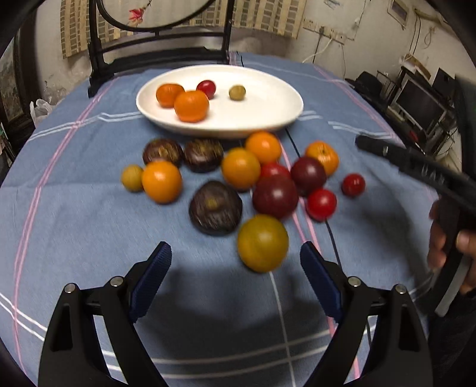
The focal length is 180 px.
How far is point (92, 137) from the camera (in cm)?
19.7
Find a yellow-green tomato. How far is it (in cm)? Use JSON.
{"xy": [263, 242], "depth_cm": 11.5}
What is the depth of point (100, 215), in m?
0.140
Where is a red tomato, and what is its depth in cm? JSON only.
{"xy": [206, 87], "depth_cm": 23.8}
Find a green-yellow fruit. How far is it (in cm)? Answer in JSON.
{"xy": [237, 92], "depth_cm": 25.2}
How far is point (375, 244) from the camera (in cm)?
15.5
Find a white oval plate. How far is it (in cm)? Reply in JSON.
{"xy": [267, 115], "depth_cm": 25.0}
